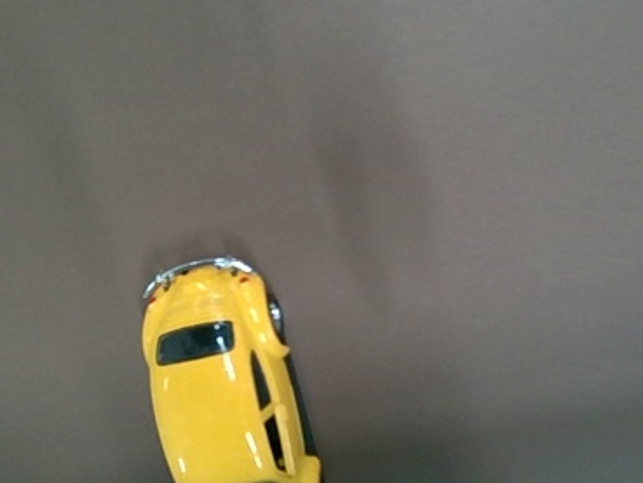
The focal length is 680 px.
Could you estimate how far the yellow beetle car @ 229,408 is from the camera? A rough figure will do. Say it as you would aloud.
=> twenty-one centimetres
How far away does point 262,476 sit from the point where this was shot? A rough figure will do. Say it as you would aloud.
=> twenty-one centimetres
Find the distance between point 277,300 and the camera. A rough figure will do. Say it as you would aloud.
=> twenty-four centimetres
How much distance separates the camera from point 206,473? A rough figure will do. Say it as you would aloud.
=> twenty-one centimetres
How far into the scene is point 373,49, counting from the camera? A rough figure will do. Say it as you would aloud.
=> twenty-two centimetres
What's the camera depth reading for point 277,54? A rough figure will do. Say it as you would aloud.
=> twenty-three centimetres
